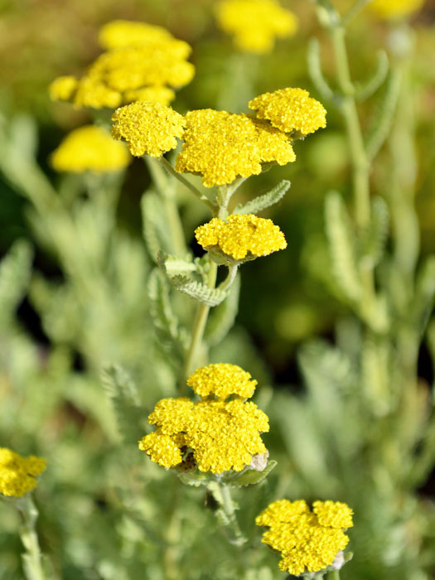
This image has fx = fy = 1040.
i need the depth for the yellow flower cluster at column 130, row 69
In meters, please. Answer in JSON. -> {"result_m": 0.380}
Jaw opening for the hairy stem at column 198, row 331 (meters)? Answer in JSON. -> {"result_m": 0.003}
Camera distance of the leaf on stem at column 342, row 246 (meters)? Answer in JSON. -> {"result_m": 0.441}
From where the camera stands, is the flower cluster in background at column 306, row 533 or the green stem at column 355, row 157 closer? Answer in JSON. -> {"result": "flower cluster in background"}
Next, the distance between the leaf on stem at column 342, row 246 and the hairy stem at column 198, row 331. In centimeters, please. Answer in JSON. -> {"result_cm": 12.2}
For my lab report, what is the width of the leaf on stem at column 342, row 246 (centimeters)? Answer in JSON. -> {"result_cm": 1.1}
